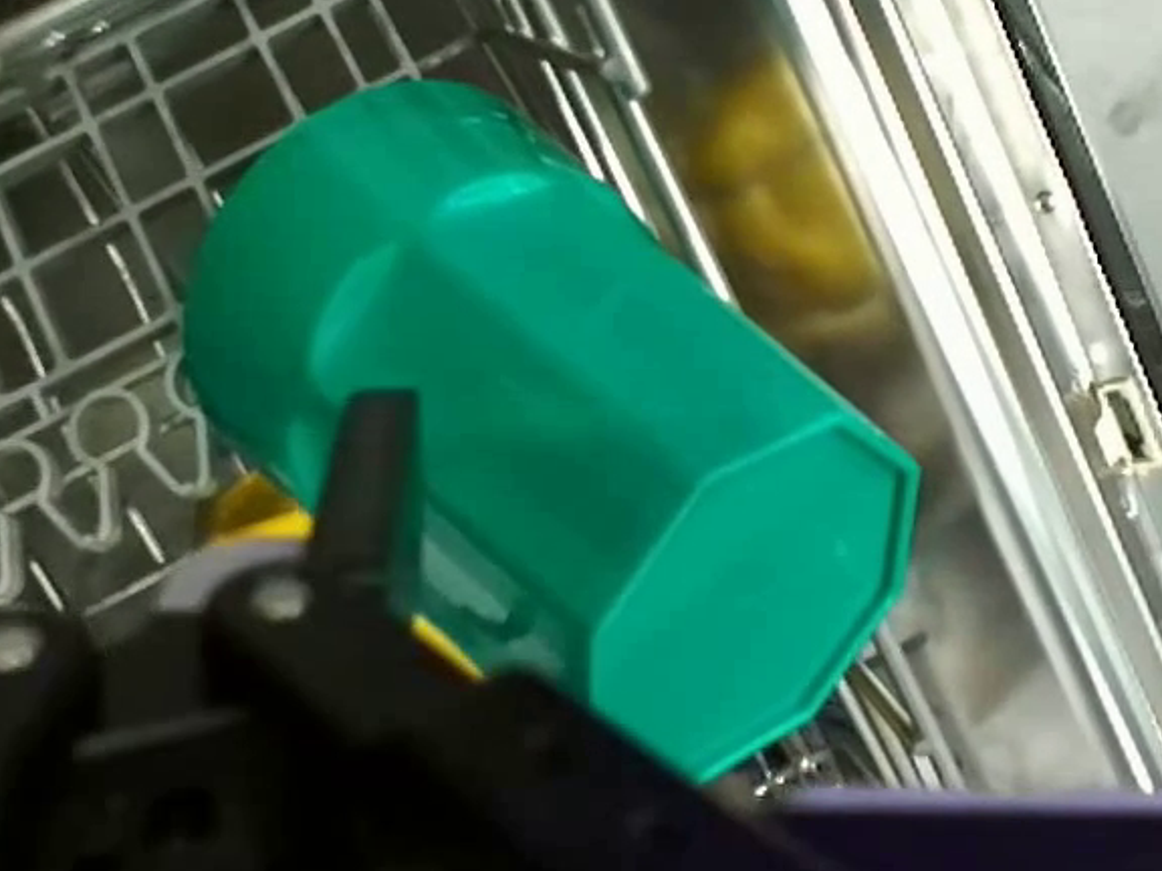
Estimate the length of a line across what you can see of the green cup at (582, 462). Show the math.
Actual size ≈ 13.2 cm
Opposite edges: (251, 168), (833, 685)
Apparent size = sqrt((833 - 251)^2 + (685 - 168)^2) = 778 px
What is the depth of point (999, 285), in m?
0.46
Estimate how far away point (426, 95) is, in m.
0.27
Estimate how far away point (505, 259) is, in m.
0.24
